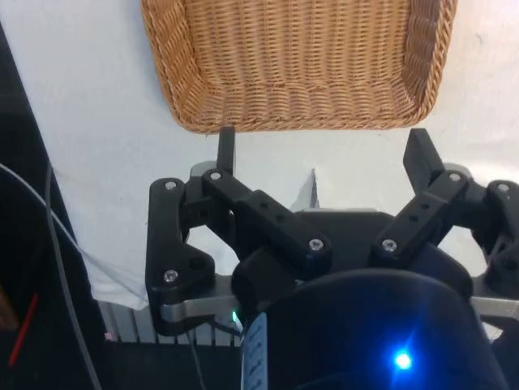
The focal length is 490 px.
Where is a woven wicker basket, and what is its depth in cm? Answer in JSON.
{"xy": [251, 65], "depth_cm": 57.2}
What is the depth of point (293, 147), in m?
0.669
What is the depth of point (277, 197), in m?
0.734
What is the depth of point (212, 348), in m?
1.086
